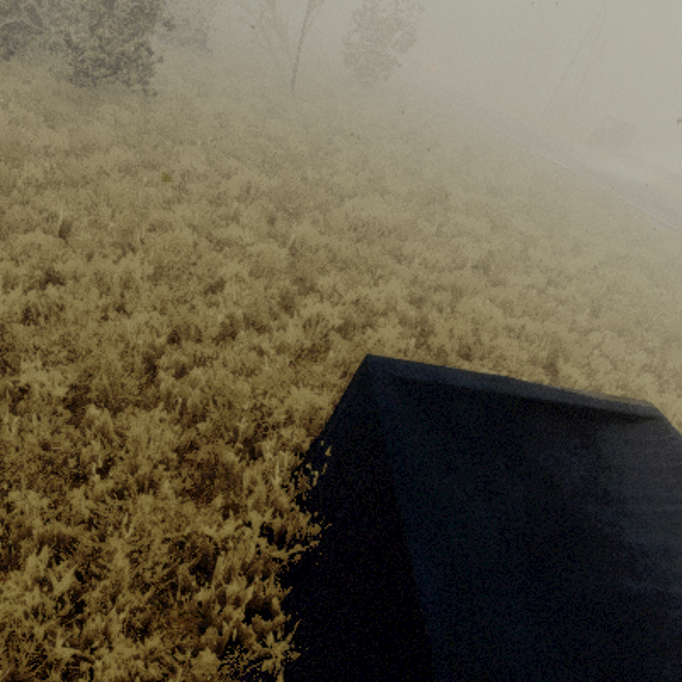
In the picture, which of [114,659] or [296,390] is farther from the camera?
[296,390]

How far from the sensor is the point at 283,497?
4587mm

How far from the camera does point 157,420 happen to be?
4.78 metres

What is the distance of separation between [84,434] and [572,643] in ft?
13.3

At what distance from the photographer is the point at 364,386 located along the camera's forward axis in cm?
420

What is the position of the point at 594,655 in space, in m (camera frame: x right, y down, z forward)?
(1.45, 1.79, 3.07)

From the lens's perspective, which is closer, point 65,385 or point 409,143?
point 65,385

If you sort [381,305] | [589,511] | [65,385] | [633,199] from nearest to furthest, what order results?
[589,511] < [65,385] < [381,305] < [633,199]

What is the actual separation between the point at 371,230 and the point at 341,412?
6792 mm

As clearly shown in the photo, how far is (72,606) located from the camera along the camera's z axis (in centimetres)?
350

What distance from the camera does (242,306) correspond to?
22.9 ft

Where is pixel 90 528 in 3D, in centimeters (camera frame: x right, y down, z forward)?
(-183, 137, 426)

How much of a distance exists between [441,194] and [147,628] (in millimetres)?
11532

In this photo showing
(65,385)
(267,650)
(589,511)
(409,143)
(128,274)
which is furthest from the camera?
(409,143)

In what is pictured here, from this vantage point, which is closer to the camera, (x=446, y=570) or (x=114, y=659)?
(x=446, y=570)

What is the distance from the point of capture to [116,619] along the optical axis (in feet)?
11.4

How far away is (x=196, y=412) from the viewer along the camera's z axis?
18.1 ft

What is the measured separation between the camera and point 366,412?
13.2ft

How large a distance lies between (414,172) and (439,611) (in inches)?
579

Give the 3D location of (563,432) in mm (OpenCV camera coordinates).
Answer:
(1913, 775, 4541)

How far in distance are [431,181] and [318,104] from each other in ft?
24.7

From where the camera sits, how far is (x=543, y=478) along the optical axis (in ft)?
13.8
